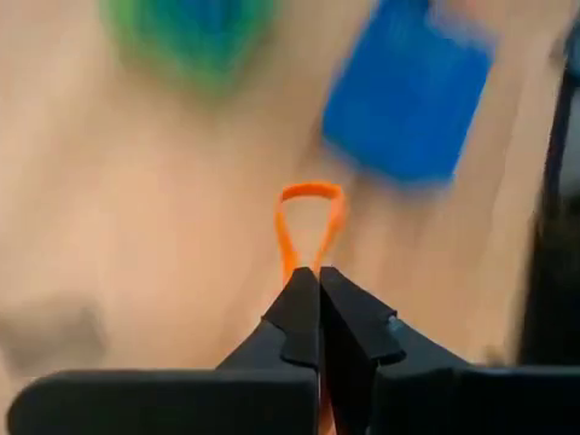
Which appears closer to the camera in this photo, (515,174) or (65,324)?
(65,324)

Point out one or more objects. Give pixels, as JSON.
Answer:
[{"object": "orange rubber band", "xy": [308, 224]}]

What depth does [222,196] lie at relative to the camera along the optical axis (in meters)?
0.316

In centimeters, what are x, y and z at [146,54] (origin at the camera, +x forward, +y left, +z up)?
(32.9, 12.2, 13.8)

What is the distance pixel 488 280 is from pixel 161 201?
0.970ft

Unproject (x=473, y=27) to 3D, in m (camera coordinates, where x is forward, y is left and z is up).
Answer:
(0.445, -0.205, 0.213)

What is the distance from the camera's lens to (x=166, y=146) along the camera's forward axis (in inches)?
12.36

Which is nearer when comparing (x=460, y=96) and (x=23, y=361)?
(x=23, y=361)

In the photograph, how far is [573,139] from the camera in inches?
17.27

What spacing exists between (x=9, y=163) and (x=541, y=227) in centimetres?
47.2

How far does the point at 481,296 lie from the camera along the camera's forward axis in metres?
0.354

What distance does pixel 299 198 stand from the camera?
1.094ft

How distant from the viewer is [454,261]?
35.7 cm

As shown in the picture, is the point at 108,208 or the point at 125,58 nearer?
the point at 108,208

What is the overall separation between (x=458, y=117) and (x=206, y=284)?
0.259m

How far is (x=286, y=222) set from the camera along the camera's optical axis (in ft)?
1.064

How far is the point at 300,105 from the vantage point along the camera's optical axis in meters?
0.358
